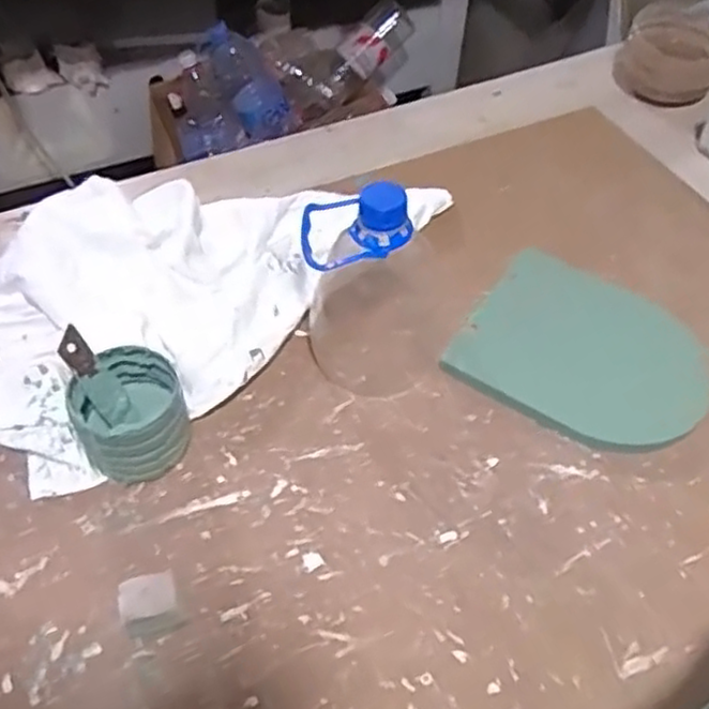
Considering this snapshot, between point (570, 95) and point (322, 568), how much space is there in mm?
578

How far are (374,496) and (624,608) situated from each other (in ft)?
0.53

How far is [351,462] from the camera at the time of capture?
0.49 m

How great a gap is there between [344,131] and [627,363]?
373 millimetres

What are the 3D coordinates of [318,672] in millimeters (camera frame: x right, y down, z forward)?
(-19, 173, 409)

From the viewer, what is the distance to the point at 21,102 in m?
1.51

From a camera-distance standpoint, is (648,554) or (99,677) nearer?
(99,677)

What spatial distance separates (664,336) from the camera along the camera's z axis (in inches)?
20.68

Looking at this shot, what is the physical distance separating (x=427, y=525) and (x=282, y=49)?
4.456ft

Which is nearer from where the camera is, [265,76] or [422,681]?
[422,681]

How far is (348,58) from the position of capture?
1.51 meters

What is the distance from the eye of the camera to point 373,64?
1.53 meters

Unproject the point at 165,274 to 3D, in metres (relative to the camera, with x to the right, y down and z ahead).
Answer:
(-0.139, -0.059, 0.548)

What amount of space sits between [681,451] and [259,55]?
1.30 m

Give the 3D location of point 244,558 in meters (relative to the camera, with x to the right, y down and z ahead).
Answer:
(-0.066, 0.123, 0.450)

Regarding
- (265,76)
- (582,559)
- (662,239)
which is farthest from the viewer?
(265,76)

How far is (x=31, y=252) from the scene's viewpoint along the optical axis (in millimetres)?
544

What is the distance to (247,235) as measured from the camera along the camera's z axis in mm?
603

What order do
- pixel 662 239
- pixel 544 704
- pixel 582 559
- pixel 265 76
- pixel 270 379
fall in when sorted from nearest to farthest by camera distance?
pixel 544 704 → pixel 582 559 → pixel 270 379 → pixel 662 239 → pixel 265 76

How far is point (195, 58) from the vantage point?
4.751ft

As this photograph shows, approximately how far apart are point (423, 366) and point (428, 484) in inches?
3.79

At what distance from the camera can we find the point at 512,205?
659 millimetres
